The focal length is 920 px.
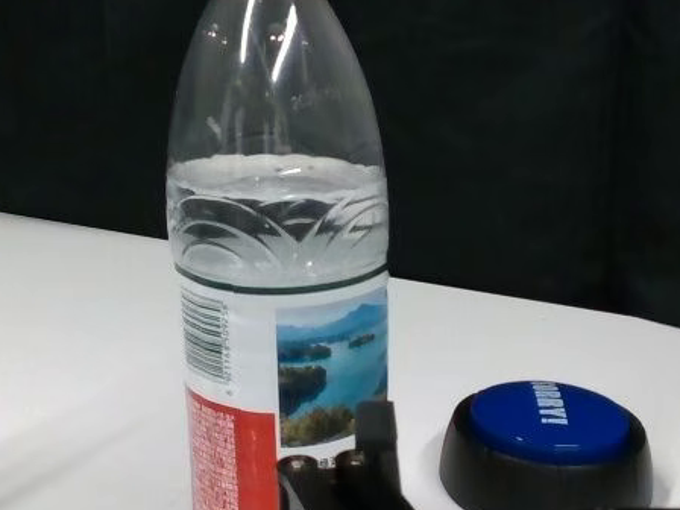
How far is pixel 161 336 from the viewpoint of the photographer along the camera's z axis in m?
0.559

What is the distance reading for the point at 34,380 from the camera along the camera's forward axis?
494mm

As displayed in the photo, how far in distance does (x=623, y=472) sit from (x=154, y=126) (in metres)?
0.482

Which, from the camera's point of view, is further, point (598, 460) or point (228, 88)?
point (598, 460)

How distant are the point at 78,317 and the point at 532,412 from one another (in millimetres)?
325

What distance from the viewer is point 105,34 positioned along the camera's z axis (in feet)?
2.314

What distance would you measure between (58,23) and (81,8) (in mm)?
29

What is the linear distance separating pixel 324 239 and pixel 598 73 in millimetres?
388

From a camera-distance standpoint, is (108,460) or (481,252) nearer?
(108,460)

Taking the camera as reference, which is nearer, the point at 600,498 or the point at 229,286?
the point at 229,286

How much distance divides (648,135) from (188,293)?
1.300ft

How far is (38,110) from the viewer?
0.765 metres

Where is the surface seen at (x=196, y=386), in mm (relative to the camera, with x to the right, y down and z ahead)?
(-41, 38, 263)

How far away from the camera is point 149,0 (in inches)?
26.65

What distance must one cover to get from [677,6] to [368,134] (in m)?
0.356

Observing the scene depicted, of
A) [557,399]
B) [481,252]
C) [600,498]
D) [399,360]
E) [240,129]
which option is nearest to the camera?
[240,129]

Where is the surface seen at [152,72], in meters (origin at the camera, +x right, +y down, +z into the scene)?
(-0.140, -0.137, 0.698)

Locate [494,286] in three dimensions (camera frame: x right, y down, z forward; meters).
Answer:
(0.109, 0.022, 0.648)

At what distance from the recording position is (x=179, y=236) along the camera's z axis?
0.826 ft

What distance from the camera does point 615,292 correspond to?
0.618 meters

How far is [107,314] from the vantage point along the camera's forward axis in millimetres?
595

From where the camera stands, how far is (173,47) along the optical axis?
2.237 ft

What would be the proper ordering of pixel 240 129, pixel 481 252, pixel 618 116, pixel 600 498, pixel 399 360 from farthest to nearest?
pixel 481 252 → pixel 618 116 → pixel 399 360 → pixel 600 498 → pixel 240 129
